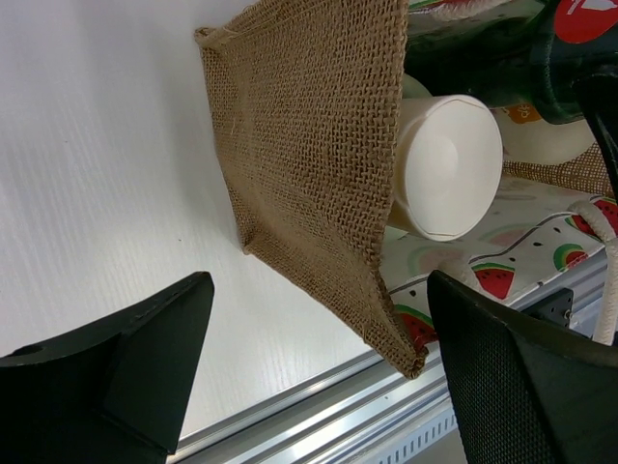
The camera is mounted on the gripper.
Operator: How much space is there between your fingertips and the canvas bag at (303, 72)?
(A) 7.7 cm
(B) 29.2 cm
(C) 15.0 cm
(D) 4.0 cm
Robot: (A) 7.7 cm
